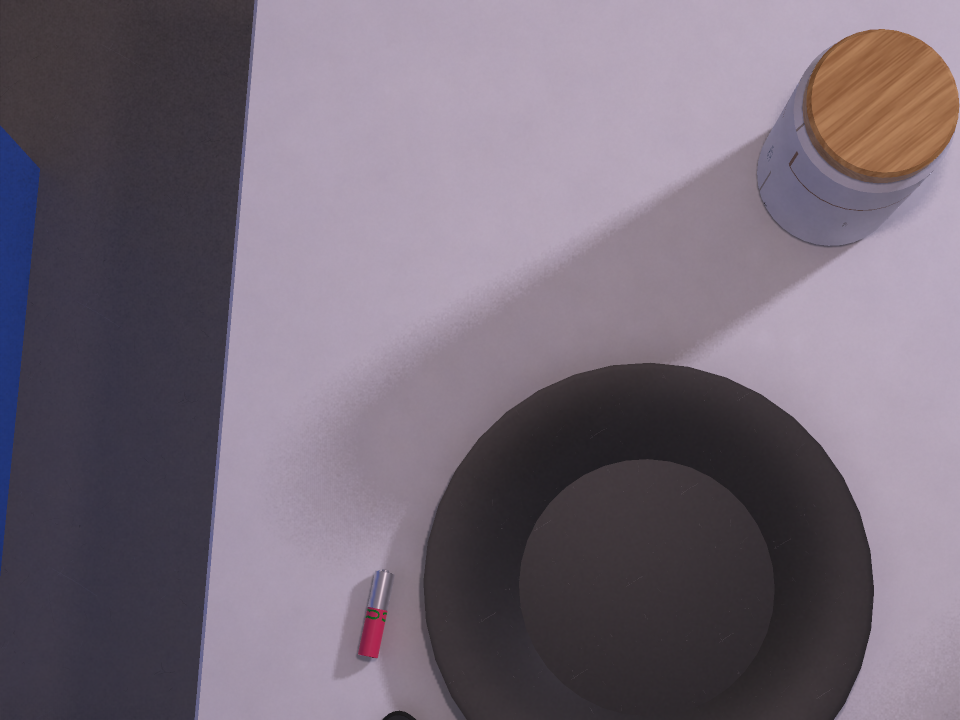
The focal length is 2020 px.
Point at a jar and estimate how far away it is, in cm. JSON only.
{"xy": [858, 136], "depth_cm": 92.1}
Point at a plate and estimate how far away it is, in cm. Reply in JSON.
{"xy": [648, 558], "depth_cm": 103.9}
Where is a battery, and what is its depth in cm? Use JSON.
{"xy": [376, 613], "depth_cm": 102.9}
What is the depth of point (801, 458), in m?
1.036
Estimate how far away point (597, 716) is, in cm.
102.6
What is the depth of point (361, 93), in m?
1.078
